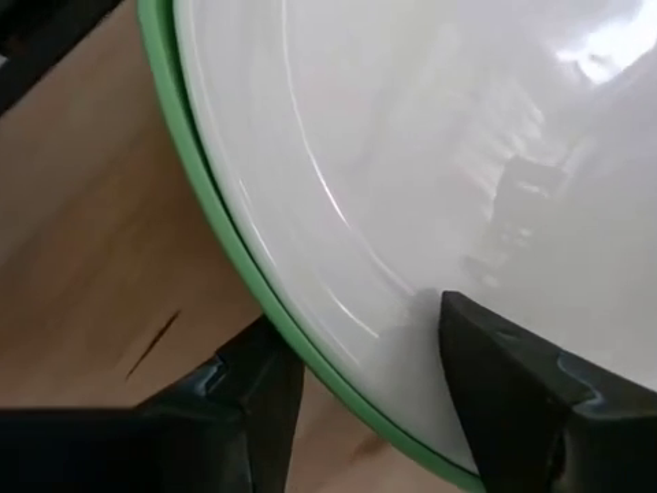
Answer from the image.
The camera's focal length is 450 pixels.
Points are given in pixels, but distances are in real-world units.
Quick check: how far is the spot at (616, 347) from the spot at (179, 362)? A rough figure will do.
I'd say 12 centimeters.
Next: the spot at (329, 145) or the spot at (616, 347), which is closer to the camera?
The spot at (329, 145) is closest.
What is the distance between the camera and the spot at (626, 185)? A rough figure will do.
The camera is 13 centimeters from the spot at (626, 185).
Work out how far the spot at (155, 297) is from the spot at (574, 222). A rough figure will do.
11 centimeters or so.
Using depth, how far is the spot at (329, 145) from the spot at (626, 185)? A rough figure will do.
Straight line: 9 centimeters.
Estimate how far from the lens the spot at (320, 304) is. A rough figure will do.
Roughly 9 centimeters from the viewpoint.
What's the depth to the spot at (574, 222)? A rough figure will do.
It's 12 centimeters away.
